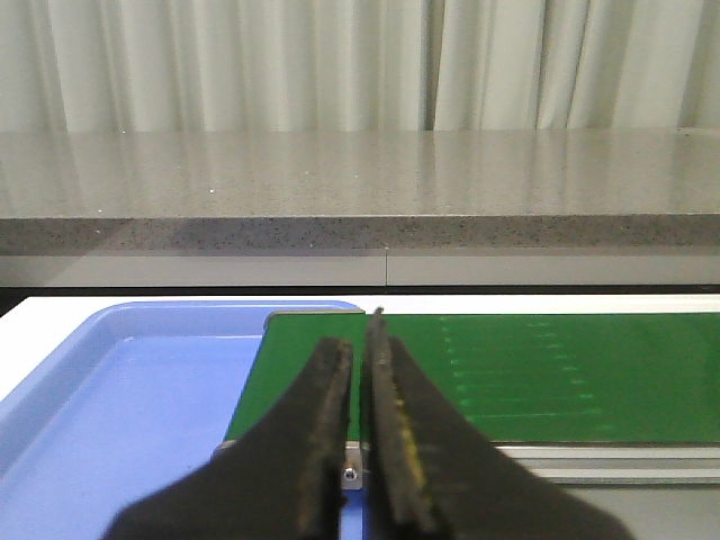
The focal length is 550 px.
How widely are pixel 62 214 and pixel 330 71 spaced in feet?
2.173

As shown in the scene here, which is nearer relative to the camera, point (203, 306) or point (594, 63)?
point (203, 306)

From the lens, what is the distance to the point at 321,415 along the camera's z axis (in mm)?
79

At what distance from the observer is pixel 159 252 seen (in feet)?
2.026

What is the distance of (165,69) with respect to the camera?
1136 millimetres

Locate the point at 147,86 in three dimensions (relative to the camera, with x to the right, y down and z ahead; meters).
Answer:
(-0.439, -0.327, 1.144)

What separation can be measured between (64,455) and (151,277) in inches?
10.70

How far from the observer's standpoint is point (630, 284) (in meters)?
0.624

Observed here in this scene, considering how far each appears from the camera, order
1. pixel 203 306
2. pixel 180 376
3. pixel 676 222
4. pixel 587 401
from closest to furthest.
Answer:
pixel 587 401, pixel 180 376, pixel 203 306, pixel 676 222

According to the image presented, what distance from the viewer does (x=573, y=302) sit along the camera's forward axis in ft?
1.989

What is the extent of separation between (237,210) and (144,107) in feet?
2.186

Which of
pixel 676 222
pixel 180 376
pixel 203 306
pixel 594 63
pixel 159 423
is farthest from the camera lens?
pixel 594 63

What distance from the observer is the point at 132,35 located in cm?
110.6

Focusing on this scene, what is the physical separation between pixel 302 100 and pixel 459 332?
842 mm

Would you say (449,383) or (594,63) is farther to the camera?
(594,63)

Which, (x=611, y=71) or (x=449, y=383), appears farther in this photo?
(x=611, y=71)

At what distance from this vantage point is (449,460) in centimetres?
6.8

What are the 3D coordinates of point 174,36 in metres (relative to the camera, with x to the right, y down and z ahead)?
(-0.372, -0.417, 1.111)

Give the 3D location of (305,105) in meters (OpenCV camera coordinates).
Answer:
(-0.116, -0.292, 1.156)

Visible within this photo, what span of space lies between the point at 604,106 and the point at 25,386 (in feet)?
3.707

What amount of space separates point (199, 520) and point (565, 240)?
59.9cm

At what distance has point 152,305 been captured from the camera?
0.536m

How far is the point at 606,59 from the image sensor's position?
110.7cm
